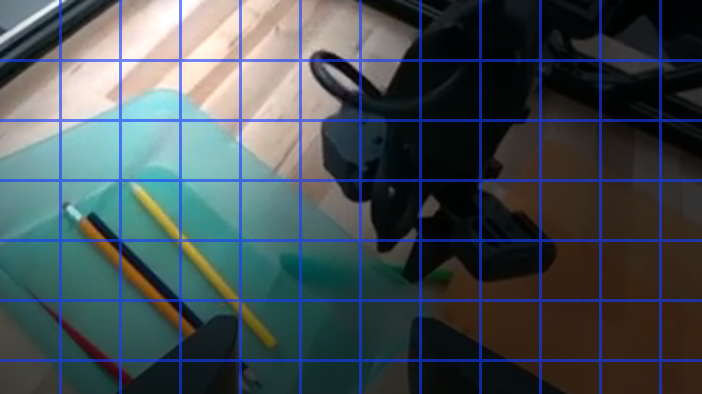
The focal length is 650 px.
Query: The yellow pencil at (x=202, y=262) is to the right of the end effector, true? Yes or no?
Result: no
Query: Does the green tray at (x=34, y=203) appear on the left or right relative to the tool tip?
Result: left
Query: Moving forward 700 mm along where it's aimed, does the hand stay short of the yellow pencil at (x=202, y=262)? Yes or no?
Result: no
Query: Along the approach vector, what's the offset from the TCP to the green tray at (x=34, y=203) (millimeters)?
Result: 330 mm
